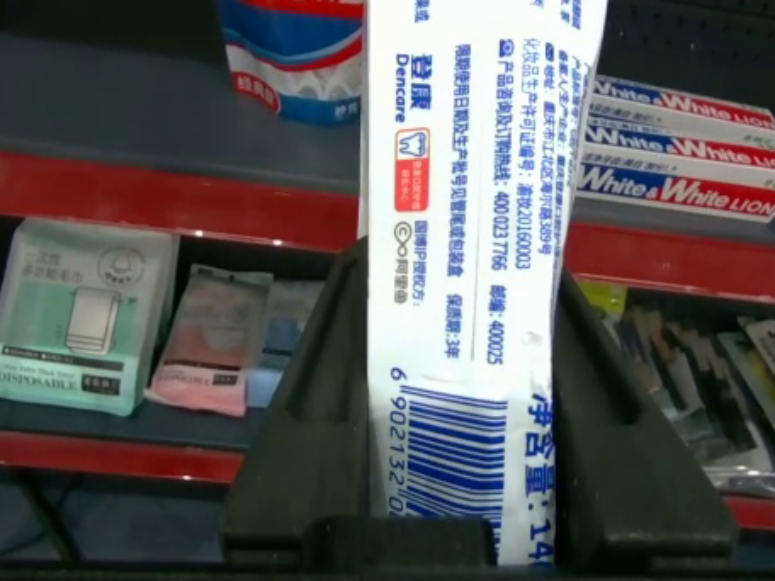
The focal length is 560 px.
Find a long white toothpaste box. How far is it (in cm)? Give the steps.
Pixel: (655, 167)
Opposite edges: (687, 210), (698, 140)
Span in the image = √((698 - 687)² + (210 - 140)²) = 71 px
Actual span ≈ 4.8 cm
Depth = focal length · actual span / span in the image = 560 · 4.8 / 71 = 37.9 cm
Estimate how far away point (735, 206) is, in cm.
38.8
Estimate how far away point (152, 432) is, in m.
0.671
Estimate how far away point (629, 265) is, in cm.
38.5
